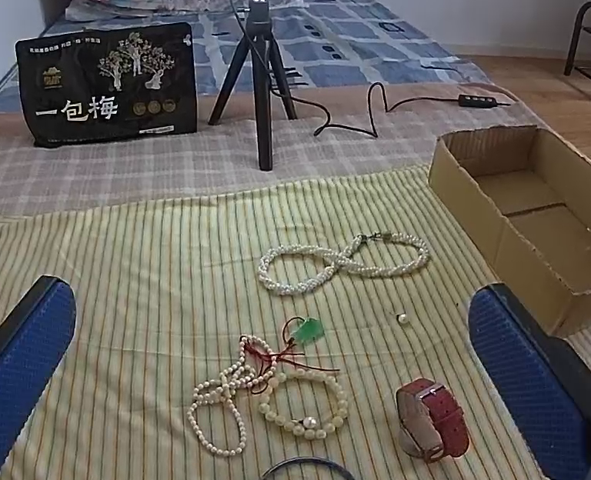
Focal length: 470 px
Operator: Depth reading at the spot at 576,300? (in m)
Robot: ~0.330 m
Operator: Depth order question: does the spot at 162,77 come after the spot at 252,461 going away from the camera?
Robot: yes
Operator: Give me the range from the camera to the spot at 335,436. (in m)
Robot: ~0.310 m
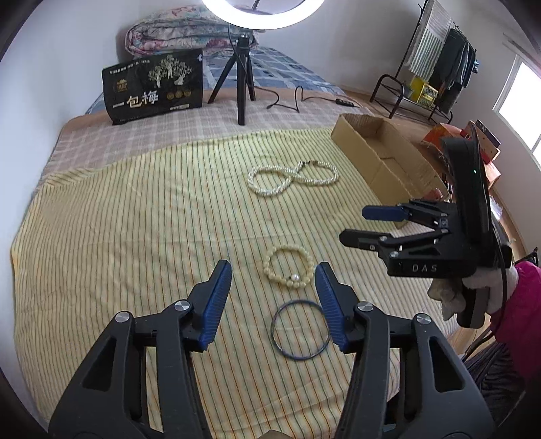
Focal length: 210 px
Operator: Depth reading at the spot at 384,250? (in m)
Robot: ~0.152 m
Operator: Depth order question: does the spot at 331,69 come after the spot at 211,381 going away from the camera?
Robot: yes
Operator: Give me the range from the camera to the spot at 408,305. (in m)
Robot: ~0.231 m
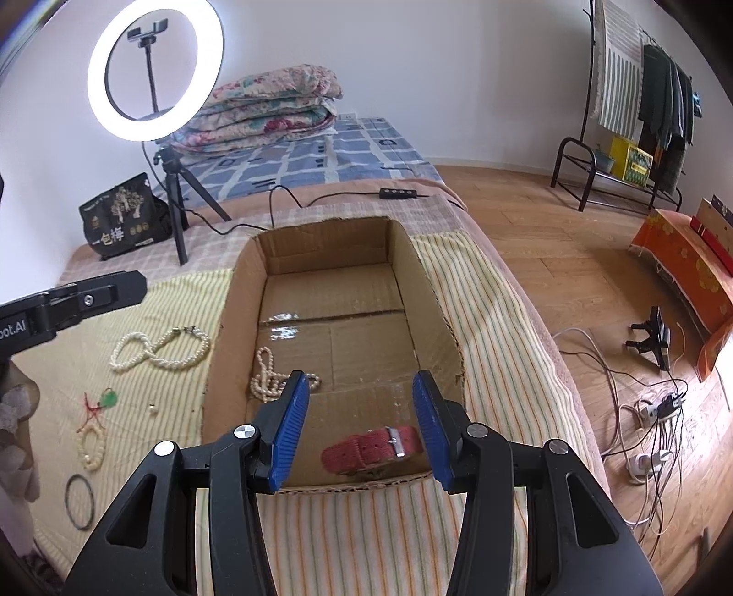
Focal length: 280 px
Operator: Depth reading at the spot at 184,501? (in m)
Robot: ~0.049 m
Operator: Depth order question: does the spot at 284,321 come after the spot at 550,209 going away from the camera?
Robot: no
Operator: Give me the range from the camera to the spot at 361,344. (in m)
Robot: ~0.265 m
